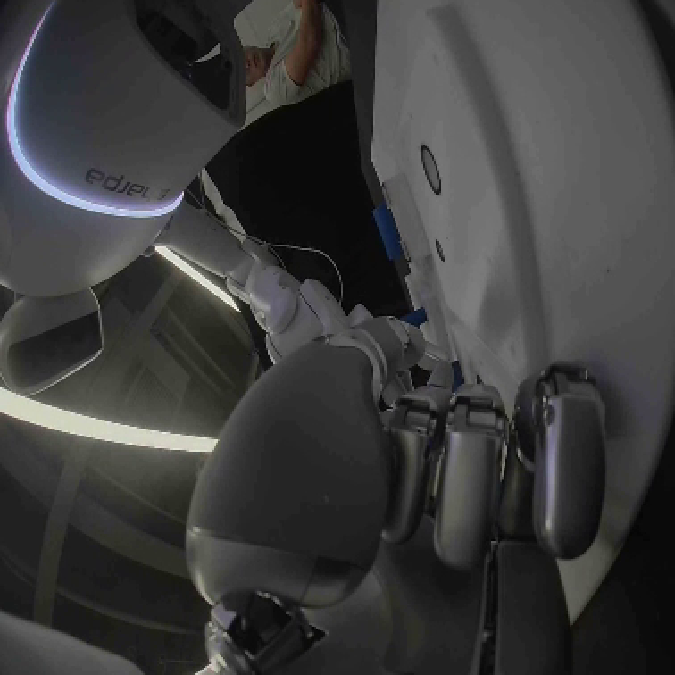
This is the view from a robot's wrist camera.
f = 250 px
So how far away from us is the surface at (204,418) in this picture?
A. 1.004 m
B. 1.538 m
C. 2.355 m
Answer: C. 2.355 m
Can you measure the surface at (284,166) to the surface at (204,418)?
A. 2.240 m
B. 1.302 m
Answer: A. 2.240 m
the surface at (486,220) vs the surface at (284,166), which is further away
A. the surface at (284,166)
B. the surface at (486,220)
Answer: A. the surface at (284,166)
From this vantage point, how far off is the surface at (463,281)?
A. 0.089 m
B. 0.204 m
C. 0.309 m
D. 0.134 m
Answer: D. 0.134 m
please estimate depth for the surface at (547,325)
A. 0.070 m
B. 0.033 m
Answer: A. 0.070 m
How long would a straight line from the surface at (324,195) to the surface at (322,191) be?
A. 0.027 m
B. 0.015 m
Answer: B. 0.015 m
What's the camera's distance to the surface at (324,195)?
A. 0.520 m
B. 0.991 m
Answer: B. 0.991 m
